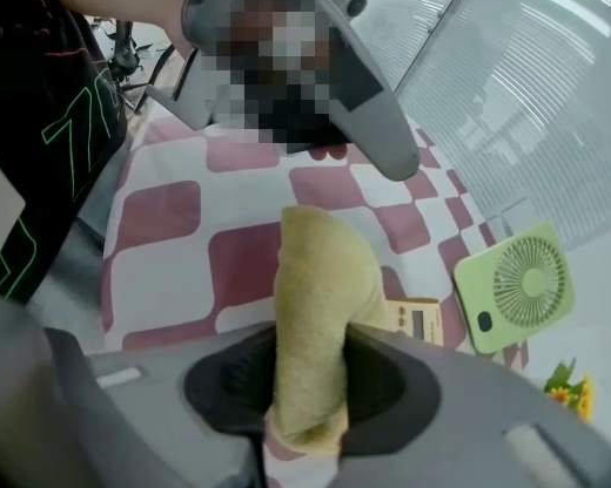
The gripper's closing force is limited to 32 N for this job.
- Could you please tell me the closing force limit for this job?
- 32 N
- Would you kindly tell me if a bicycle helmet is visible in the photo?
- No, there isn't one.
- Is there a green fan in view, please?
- Yes, there is.
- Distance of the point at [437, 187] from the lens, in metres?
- Its depth is about 0.266 metres.
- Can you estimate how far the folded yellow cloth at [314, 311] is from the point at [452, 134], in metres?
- I'd say 0.933 metres.
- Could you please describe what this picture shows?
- A gripper's jaws are holding a soft yellow item above a table with a checkered covering, with other objects and part of a person nearby.
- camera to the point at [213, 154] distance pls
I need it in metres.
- That's 0.173 metres.
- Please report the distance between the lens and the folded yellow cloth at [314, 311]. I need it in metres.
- I'd estimate 0.093 metres.
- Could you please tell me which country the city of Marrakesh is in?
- Marrakesh is in Morocco.
